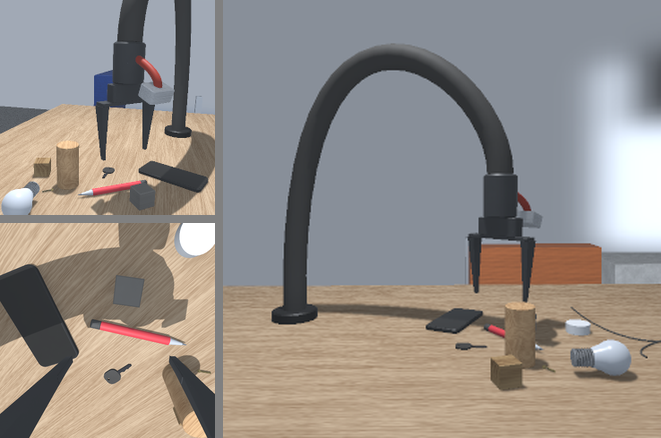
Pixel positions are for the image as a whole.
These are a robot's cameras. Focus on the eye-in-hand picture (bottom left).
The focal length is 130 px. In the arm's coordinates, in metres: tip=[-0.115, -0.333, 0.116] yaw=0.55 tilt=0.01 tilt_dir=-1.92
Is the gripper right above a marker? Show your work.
Marker: pixel (133, 332)
Spot straight below the gripper: (122, 333)
Gap right in the image ≈ 0.017 m
Gap up in the image ≈ 0.006 m
Image right, in the arm's axes = (cos(yaw), sin(yaw)) = (cos(0.55), sin(0.55)) = (0.853, 0.523)
Image up, in the arm's axes = (-sin(yaw), cos(yaw)) = (-0.523, 0.853)
Move = gap right * image right + gap up * image up = 0.017 * (0.853, 0.523) + 0.006 * (-0.523, 0.853) = (0.011, 0.014) m
Target = tip + move = (-0.115, -0.333) + (0.011, 0.014) = (-0.104, -0.319) m
Distance to move = sqrt(0.011^2 + 0.014^2) = 0.018 m
Lined up (within 0.02 m)? 0.018 < 0.02, so yes
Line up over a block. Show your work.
Block: pixel (128, 291)
Spot straight below the gripper: (122, 333)
Gap right in the image ≈ 0.008 m
Gap up in the image ≈ 0.064 m
Image right, in the arm's axes = (cos(yaw), sin(yaw)) = (cos(0.55), sin(0.55)) = (0.853, 0.523)
Image up, in the arm's axes = (-sin(yaw), cos(yaw)) = (-0.523, 0.853)
Move = gap right * image right + gap up * image up = 0.008 * (0.853, 0.523) + 0.064 * (-0.523, 0.853) = (-0.027, 0.059) m
Target = tip + move = (-0.115, -0.333) + (-0.027, 0.059) = (-0.142, -0.274) m
Distance to move = sqrt((-0.027)^2 + 0.059^2) = 0.065 m
Lined up before the move (within 0.02 m)? 0.065 >= 0.02, so no
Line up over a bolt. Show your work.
Bolt: pixel (204, 372)
Spot straight below the gripper: (122, 333)
Gap right in the image ≈ 0.133 m
Gap up in the image ≈ -0.065 m
Image right, in the arm's axes = (cos(yaw), sin(yaw)) = (cos(0.55), sin(0.55)) = (0.853, 0.523)
Image up, in the arm's axes = (-sin(yaw), cos(yaw)) = (-0.523, 0.853)
Move = gap right * image right + gap up * image up = 0.133 * (0.853, 0.523) + (-0.065) * (-0.523, 0.853) = (0.147, 0.014) m
Target = tip + move = (-0.115, -0.333) + (0.147, 0.014) = (0.032, -0.319) m
Distance to move = sqrt(0.147^2 + 0.014^2) = 0.148 m
Lined up before the move (within 0.02 m)? 0.148 >= 0.02, so no
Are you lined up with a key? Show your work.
Key: pixel (115, 374)
Spot straight below the gripper: (122, 333)
Gap right in the image ≈ -0.012 m
Gap up in the image ≈ -0.073 m
Image right, in the arm's axes = (cos(yaw), sin(yaw)) = (cos(0.55), sin(0.55)) = (0.853, 0.523)
Image up, in the arm's axes = (-sin(yaw), cos(yaw)) = (-0.523, 0.853)
Move = gap right * image right + gap up * image up = -0.012 * (0.853, 0.523) + (-0.073) * (-0.523, 0.853) = (0.028, -0.069) m
Target = tip + move = (-0.115, -0.333) + (0.028, -0.069) = (-0.087, -0.402) m
Distance to move = sqrt(0.028^2 + (-0.069)^2) = 0.074 m
Lined up (within 0.02 m)? 0.074 >= 0.02, so no
